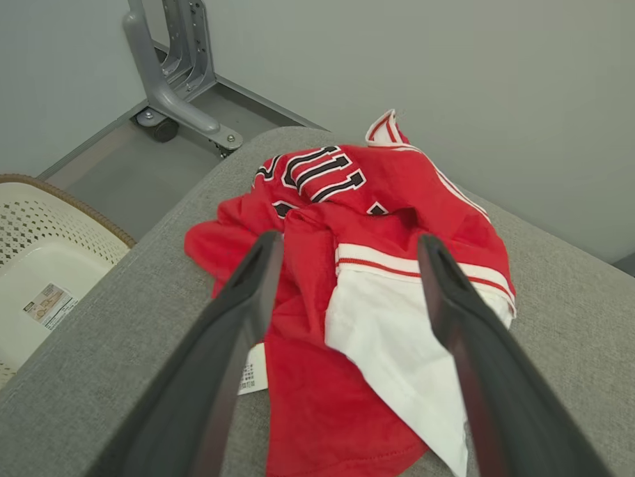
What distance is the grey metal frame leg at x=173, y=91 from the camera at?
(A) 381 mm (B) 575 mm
(B) 575 mm
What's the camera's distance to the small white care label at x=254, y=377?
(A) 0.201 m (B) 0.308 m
(A) 0.201 m
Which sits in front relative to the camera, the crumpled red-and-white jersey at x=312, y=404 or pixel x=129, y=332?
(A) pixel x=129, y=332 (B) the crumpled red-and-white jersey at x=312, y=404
(B) the crumpled red-and-white jersey at x=312, y=404
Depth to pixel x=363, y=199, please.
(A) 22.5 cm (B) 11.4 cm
(A) 22.5 cm
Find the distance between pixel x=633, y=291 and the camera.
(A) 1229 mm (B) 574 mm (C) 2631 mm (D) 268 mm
(D) 268 mm
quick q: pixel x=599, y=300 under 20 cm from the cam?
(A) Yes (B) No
(B) No
